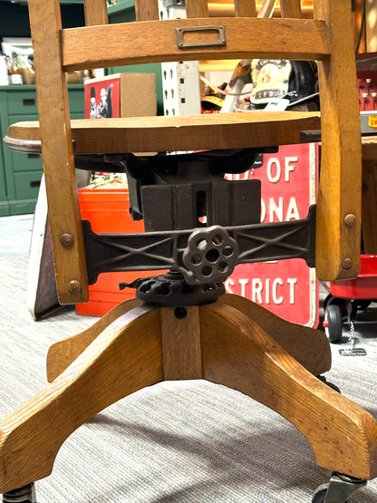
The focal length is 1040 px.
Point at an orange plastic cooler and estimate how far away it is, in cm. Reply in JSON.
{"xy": [109, 222], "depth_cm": 284.9}
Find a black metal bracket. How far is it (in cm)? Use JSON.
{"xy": [200, 249], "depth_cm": 166.8}
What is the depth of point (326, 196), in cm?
169.6
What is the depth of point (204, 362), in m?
1.861
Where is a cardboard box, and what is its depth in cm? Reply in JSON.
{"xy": [120, 96], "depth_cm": 318.9}
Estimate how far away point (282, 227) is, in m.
1.737
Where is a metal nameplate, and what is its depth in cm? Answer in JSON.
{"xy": [202, 42], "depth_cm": 158.4}
